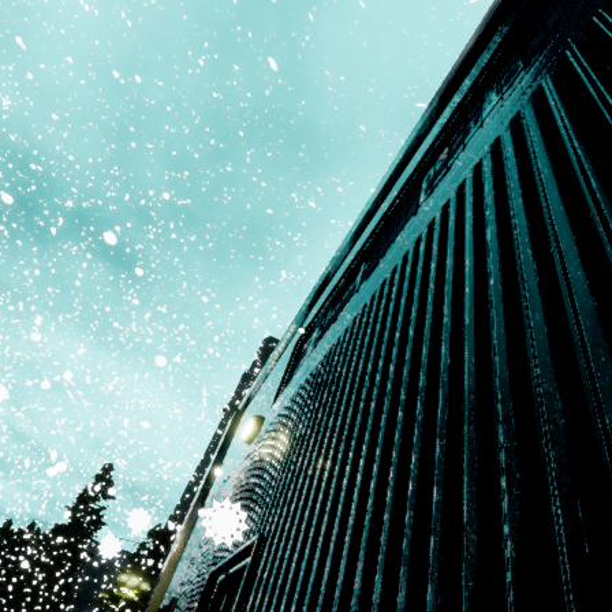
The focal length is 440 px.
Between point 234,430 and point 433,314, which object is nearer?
point 433,314

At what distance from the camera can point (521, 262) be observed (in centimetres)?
187

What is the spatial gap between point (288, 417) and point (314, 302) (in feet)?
10.3

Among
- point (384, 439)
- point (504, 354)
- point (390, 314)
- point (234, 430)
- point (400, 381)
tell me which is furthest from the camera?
point (234, 430)

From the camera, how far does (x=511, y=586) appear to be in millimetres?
1053

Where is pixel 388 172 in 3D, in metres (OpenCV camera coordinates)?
(1.06, -1.71, 6.03)

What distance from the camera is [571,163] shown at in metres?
1.93

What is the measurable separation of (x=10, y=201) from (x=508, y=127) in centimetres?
728

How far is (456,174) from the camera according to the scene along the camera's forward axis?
346 cm

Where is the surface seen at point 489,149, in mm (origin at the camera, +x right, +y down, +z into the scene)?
(1174, -988, 3034)

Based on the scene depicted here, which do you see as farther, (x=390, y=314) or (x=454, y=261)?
(x=390, y=314)

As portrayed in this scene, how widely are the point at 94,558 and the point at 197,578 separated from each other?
49.1 m

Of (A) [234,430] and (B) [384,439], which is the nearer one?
(B) [384,439]

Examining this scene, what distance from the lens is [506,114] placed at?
3103mm

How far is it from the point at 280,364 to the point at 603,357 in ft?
23.1

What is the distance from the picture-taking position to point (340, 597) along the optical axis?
68.7 inches

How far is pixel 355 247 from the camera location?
21.2 ft

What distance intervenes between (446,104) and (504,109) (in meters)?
2.34

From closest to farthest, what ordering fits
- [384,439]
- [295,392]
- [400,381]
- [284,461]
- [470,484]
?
1. [470,484]
2. [384,439]
3. [400,381]
4. [284,461]
5. [295,392]

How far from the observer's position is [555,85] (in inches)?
101

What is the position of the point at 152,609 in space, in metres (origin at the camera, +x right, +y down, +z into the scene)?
(-2.65, 5.26, 6.89)

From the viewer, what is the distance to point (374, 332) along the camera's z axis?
3319 millimetres

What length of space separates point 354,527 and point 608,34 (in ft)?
8.44
